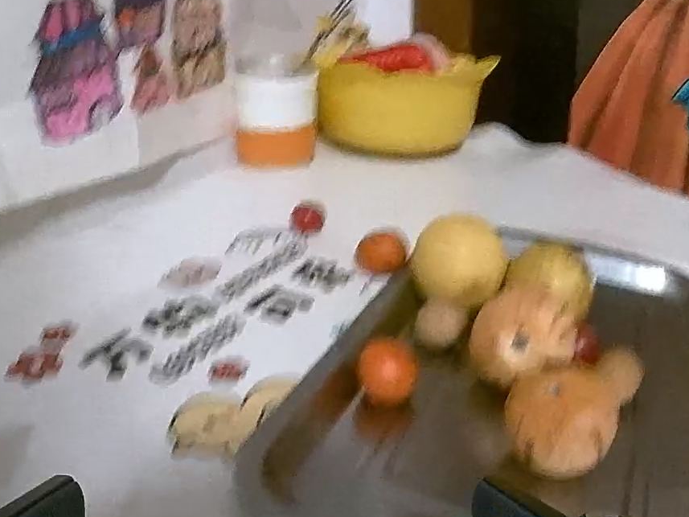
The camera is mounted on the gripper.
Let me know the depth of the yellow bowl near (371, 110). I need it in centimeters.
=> 54.4cm, roughly.
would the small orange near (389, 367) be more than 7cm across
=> No.
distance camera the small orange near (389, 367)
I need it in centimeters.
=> Depth: 26.2cm.
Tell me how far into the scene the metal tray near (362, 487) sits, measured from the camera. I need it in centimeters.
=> Around 23.1cm.
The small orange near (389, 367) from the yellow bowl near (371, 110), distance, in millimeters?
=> Around 366mm, point to point.
